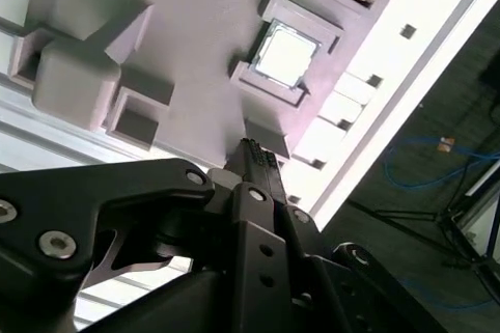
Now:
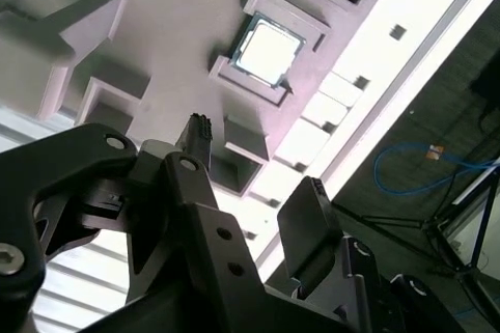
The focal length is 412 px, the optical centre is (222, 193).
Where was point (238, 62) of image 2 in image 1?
[257, 67]
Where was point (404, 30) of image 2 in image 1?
[414, 29]
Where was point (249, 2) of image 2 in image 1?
[267, 10]
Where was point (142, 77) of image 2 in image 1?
[167, 84]
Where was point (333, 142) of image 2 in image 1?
[348, 139]
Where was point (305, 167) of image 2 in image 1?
[322, 164]
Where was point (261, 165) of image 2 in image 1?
[282, 163]
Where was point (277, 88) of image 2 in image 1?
[295, 90]
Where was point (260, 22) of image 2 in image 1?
[278, 28]
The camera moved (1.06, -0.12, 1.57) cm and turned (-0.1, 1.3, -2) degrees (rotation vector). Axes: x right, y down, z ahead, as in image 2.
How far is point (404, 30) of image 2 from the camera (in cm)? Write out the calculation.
Same point in image 1: (414, 29)
Lens distortion: small
With the camera's turn undone = (414, 29) rotated by (0.1, -1.3, 2) degrees = (408, 36)
Shift in y = 36 - 30 = 6 px, too small to triangulate
Estimated depth: about 27.8 cm
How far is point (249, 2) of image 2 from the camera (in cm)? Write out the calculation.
Same point in image 1: (267, 10)
Lens distortion: small
With the camera's turn undone = (267, 10) rotated by (0.1, -1.3, 2) degrees = (264, 11)
Shift in x = 264 - 249 = 15 px
Pixels from centre = 264 - 222 = 42 px
Depth = (focal length * move right - pixels from centre * move ahead) / shift = (412 * 1.06 - 42 * 1.57) / 15 = (436.72 - 65.94) / 15 = 370.78 / 15 = 24.7 cm
